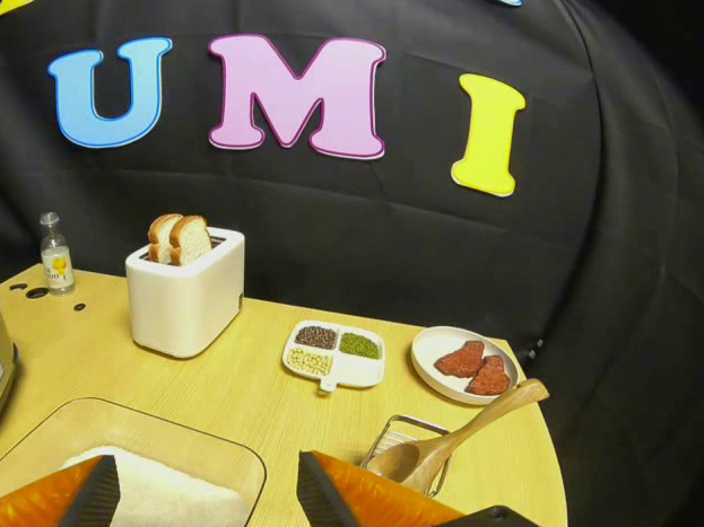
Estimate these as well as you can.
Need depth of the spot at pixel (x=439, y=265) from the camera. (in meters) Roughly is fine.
0.81 meters, roughly.
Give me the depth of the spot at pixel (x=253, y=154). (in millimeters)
Roughly 690 millimeters from the viewpoint.
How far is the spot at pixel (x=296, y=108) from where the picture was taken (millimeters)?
The depth is 670 millimeters.
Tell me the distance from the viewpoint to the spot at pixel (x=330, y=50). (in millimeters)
Roughly 636 millimeters.
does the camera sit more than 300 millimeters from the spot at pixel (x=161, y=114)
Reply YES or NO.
YES
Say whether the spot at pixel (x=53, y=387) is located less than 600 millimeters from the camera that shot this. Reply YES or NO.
YES
